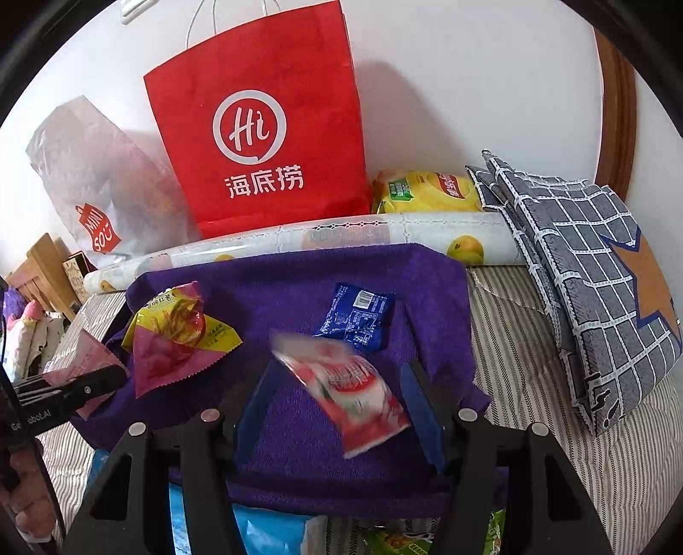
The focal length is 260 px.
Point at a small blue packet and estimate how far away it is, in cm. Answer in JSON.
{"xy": [357, 316], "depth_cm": 20.1}
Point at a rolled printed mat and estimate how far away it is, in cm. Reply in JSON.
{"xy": [363, 239], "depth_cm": 23.9}
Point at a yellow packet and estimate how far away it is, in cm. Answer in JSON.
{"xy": [427, 192], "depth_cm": 28.7}
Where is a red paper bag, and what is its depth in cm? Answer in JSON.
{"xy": [261, 128], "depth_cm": 21.5}
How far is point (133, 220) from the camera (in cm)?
26.6
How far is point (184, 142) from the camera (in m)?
0.223
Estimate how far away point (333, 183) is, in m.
0.253
